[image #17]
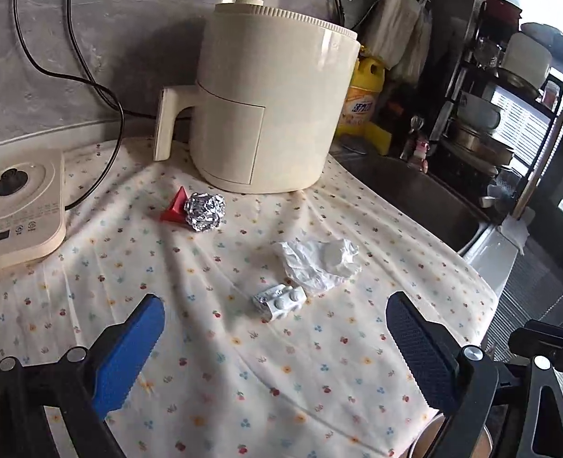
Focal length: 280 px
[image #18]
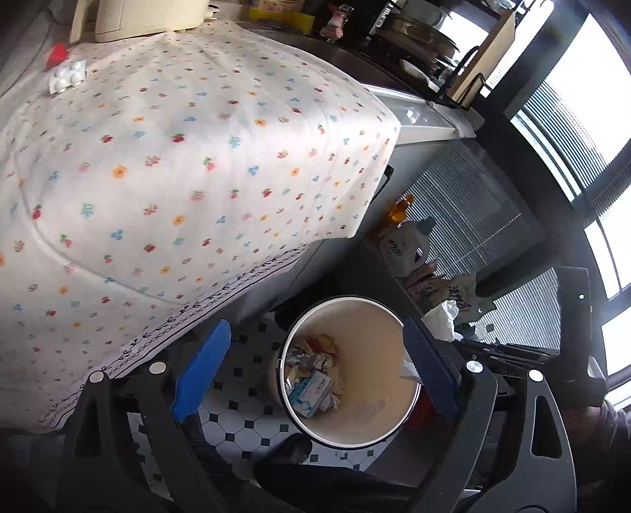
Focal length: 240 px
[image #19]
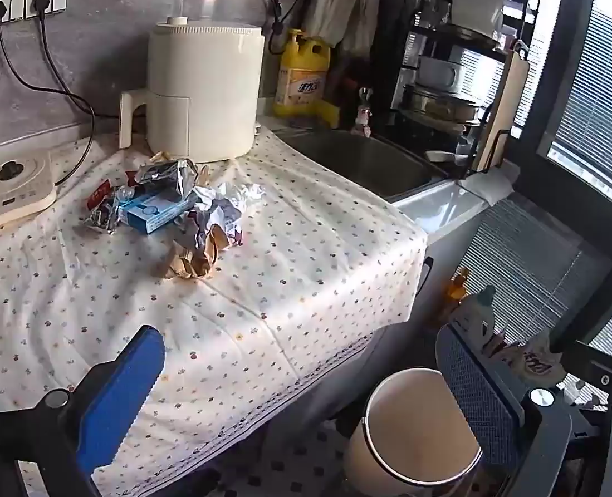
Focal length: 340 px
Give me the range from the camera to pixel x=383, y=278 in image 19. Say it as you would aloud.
Four hundred ninety-four millimetres
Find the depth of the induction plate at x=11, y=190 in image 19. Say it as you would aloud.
Four hundred six millimetres
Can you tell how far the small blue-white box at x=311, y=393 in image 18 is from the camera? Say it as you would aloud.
Four hundred fifty-two millimetres
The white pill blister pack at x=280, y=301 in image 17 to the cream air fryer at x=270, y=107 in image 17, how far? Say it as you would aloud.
Two hundred nineteen millimetres
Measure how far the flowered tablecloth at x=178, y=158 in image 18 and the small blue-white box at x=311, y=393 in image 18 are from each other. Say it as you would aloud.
Four hundred ninety-four millimetres
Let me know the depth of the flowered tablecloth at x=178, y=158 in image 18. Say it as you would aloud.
One hundred three millimetres
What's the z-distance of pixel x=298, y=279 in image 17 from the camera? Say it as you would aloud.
Two hundred eighty-eight millimetres
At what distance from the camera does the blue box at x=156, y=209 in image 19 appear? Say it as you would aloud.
Four hundred twenty-seven millimetres
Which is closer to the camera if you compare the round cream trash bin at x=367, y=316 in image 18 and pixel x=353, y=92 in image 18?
Pixel x=353, y=92 in image 18
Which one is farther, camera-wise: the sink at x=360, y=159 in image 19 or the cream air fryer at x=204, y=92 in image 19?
The sink
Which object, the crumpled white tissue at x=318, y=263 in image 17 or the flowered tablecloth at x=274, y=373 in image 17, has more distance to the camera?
The crumpled white tissue
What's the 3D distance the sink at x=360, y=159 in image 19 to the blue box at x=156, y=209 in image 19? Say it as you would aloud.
Six hundred twenty-two millimetres
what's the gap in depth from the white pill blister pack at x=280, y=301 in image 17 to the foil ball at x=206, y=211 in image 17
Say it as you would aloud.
Fifty-four millimetres
